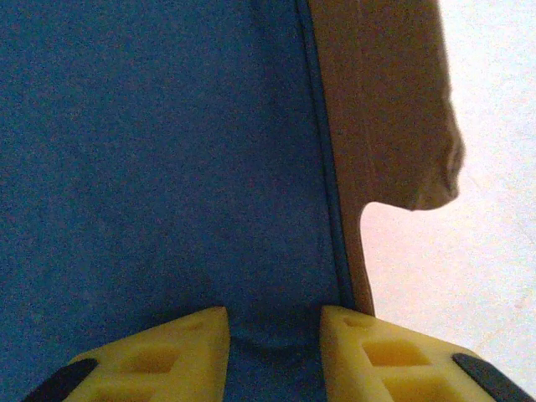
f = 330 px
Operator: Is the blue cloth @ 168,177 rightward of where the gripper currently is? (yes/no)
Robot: no
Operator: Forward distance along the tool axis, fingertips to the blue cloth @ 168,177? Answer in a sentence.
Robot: The fingertips would draw even with the blue cloth @ 168,177 after a forward move of 0.4 in.
